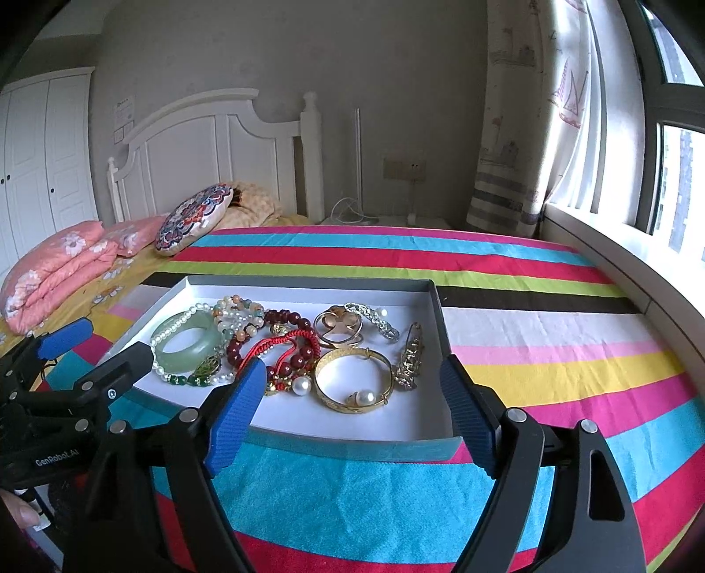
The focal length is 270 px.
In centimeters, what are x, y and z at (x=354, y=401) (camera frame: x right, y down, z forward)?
(0.0, 7.4, 17.2)

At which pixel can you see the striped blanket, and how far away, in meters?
(551, 318), 0.245 meters

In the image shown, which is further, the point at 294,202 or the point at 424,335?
the point at 294,202

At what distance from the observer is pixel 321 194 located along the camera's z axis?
1107 millimetres

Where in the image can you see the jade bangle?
(187, 348)

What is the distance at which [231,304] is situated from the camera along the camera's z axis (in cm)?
25.2

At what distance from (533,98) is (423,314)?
2.507 ft

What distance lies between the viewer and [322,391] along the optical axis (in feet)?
0.565

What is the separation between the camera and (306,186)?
42.92 inches

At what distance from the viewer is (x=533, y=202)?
52.8 centimetres

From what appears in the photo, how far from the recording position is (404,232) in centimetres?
48.7

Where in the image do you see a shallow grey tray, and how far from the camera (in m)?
(309, 283), 0.277 m

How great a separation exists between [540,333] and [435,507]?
199mm

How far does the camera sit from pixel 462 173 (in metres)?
0.979

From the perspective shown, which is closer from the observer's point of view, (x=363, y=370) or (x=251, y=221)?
(x=363, y=370)

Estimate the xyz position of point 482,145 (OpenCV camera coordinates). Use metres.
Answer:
(0.426, -0.488, 0.736)

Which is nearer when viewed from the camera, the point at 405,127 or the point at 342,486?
the point at 342,486

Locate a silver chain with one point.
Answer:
(375,318)

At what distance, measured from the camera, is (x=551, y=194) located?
1.692 feet

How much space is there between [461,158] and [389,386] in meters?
1.061

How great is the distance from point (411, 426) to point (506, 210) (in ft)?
2.526

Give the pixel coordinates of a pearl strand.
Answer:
(176, 319)

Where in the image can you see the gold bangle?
[353, 379]
